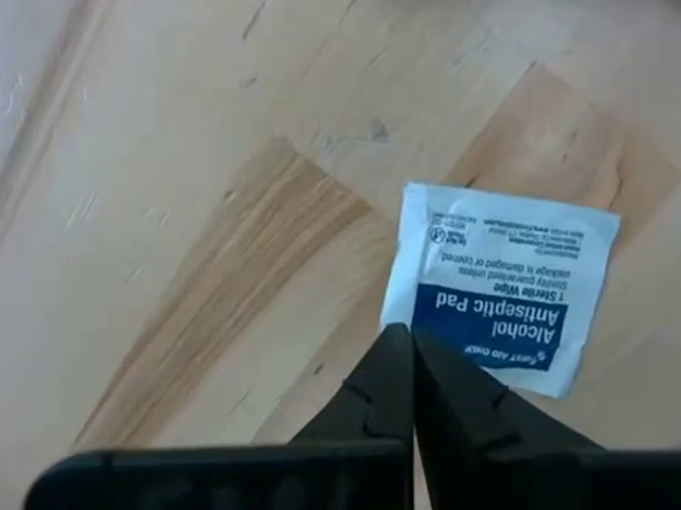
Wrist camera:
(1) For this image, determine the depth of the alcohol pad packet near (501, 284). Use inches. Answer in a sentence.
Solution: It's about 4.6 in away.
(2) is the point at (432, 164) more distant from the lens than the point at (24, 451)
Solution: No
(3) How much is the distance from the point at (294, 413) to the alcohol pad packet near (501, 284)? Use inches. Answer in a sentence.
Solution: I get 2.7 in.
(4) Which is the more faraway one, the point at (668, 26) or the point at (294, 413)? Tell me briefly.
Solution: The point at (294, 413), by depth.
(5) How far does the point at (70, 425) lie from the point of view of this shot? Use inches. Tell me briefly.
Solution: Looks like 6.1 in.
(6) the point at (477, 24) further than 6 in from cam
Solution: No
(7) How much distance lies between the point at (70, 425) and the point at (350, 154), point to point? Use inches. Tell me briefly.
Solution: Approximately 4.8 in.
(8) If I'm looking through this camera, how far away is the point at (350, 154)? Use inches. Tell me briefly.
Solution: Maybe 4.7 in.
